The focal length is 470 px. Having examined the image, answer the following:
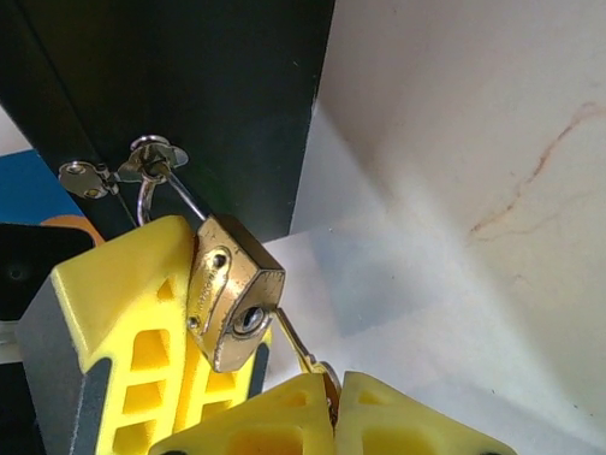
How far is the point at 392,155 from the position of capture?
115mm

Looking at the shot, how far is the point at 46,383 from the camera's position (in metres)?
0.12

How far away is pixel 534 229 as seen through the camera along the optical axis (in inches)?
2.88

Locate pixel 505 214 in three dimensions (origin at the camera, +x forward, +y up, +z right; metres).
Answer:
(0.079, 0.002, 0.035)

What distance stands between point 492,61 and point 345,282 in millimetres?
125

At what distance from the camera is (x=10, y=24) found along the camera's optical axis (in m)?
0.10

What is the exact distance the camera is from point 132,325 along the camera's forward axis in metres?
0.11

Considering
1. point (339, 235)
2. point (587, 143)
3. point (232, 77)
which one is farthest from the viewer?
point (339, 235)

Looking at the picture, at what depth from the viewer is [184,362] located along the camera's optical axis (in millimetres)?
123

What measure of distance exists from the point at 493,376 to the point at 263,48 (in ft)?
0.33

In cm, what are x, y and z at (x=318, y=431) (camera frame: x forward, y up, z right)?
(7.0, -3.0, 0.2)

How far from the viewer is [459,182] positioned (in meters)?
0.09

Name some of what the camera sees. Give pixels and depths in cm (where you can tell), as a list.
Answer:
- padlock (233, 291): 11.1 cm
- key (297, 342)

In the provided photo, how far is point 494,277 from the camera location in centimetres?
8.7

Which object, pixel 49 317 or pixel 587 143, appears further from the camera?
pixel 49 317

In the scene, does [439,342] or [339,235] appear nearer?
[439,342]
